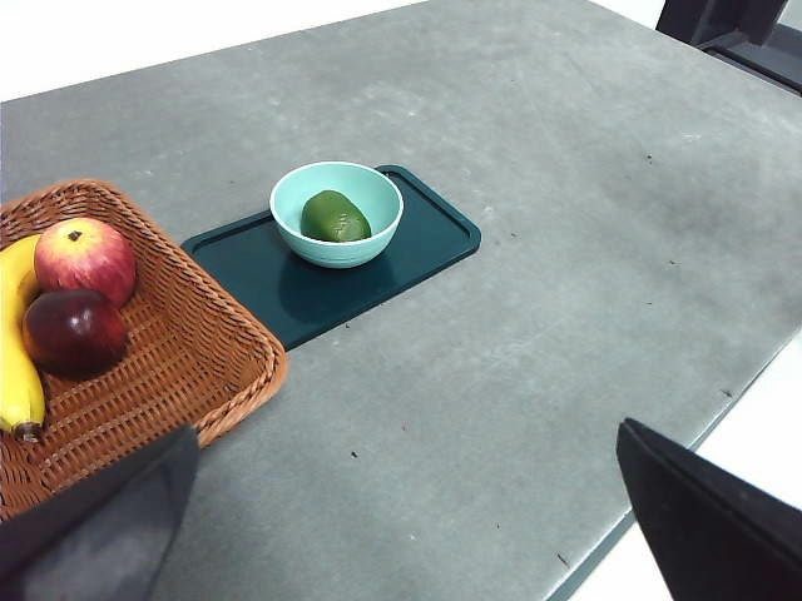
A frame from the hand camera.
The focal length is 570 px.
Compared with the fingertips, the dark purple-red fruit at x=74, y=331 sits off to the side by two hundred thirty-three millimetres left.
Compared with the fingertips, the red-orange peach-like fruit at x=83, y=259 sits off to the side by two hundred forty-four millimetres left.
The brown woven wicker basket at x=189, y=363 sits three hundred sixty-eight millimetres from the gripper's fingertips.
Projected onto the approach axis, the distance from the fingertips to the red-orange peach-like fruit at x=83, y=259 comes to three hundred four millimetres.
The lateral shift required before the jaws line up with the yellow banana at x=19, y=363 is two hundred seventy-one millimetres left.
